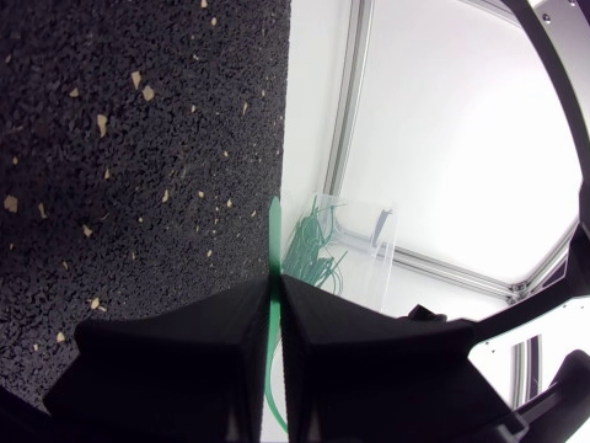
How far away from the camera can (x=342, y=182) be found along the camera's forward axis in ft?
2.37

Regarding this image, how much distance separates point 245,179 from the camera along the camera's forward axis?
19.7cm

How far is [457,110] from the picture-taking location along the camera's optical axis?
490mm

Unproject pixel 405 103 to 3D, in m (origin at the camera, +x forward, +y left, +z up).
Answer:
(0.530, -0.240, 0.248)

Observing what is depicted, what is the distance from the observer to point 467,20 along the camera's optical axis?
1.164 ft

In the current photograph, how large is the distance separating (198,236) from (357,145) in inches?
22.00

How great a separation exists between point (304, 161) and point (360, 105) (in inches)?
10.72

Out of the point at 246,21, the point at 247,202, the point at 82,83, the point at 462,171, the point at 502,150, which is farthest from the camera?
the point at 462,171

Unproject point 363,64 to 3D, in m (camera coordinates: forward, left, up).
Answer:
(0.478, -0.140, 0.306)

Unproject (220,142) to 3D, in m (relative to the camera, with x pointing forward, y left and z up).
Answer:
(0.148, 0.041, 0.044)

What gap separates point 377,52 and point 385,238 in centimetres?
37.1

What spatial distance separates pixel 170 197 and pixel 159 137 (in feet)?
0.10

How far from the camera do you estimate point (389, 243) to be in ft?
1.52

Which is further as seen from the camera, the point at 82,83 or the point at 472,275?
the point at 472,275

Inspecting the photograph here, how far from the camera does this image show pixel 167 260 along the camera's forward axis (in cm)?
13.4

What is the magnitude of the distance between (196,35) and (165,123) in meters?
0.04

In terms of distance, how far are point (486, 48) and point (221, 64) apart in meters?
0.56

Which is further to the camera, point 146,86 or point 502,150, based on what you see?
point 502,150

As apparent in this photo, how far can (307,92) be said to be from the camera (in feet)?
0.99

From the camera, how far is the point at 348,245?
1.558 ft

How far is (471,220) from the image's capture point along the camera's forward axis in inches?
25.54

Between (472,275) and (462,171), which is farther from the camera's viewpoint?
(472,275)

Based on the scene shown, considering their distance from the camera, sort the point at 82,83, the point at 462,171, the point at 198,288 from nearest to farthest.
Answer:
the point at 82,83 → the point at 198,288 → the point at 462,171
